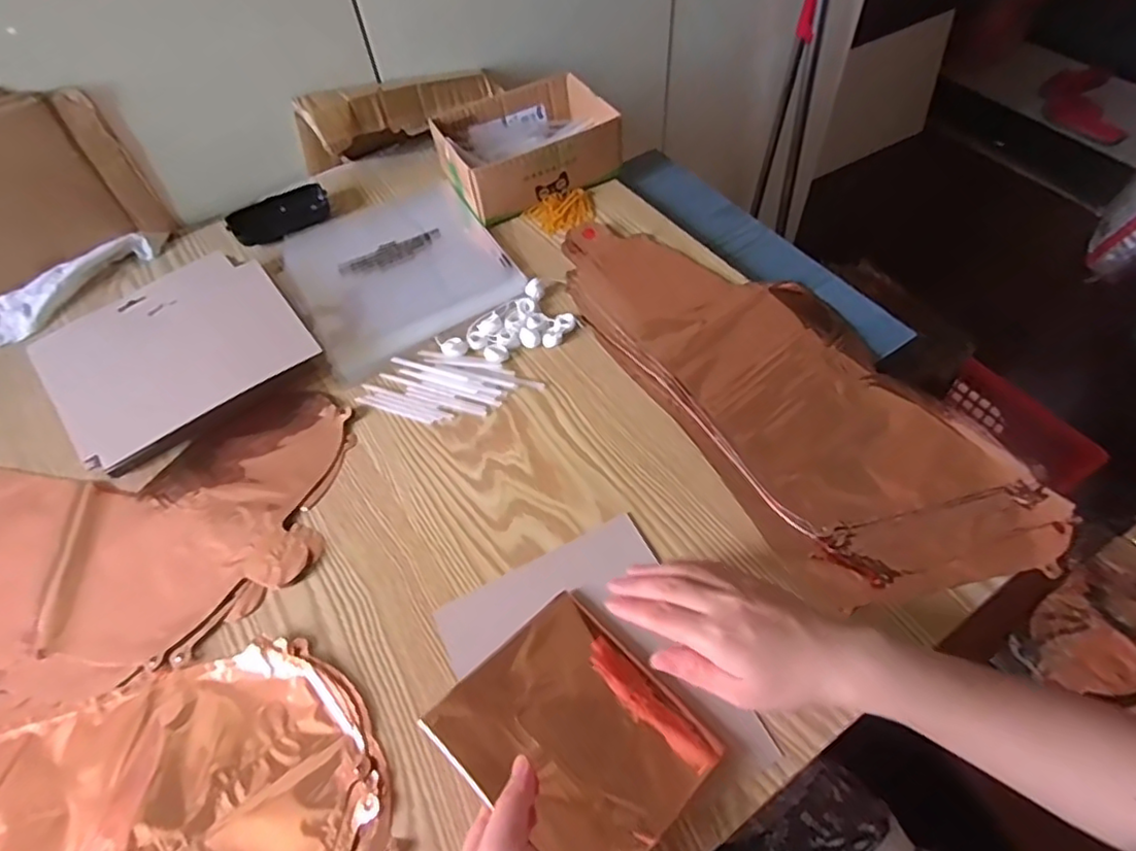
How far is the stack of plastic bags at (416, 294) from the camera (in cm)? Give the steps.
Edges: (306, 321), (483, 226)
Actual size: about 21.1 cm
Size in the image = sqrt((483 - 306)^2 + (321 - 226)^2) = 201 px
Focal length: about 630 px
Depth = focal length * actual size / size in the image = 630 * 21.1 / 201 = 66.1 cm
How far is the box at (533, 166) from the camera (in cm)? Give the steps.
Edges: (446, 176), (620, 113)
Actual size: about 20.9 cm
Size in the image = sqrt((620 - 446)^2 + (176 - 113)^2) = 185 px
Depth = focal length * actual size / size in the image = 630 * 20.9 / 185 = 71.2 cm
